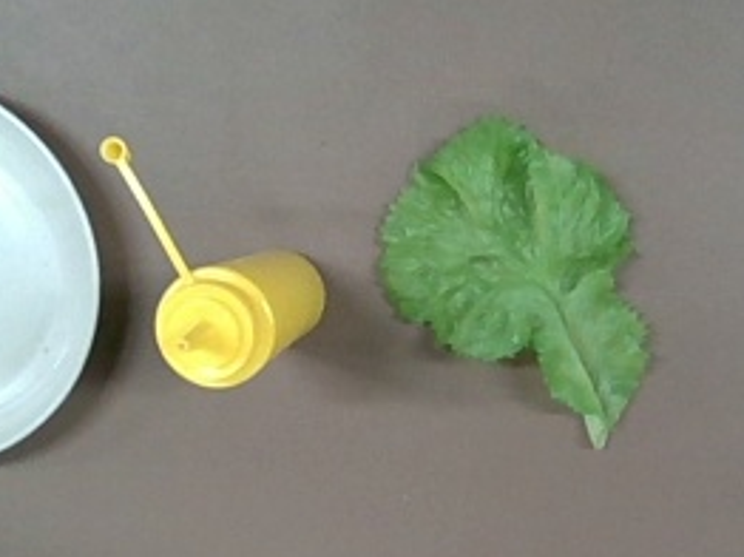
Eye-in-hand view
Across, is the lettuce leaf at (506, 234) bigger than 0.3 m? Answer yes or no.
No
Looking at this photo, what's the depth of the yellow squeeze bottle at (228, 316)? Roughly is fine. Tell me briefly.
0.42 m from the camera.
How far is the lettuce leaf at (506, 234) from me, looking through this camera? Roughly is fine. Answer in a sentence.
I'd estimate 0.54 m.
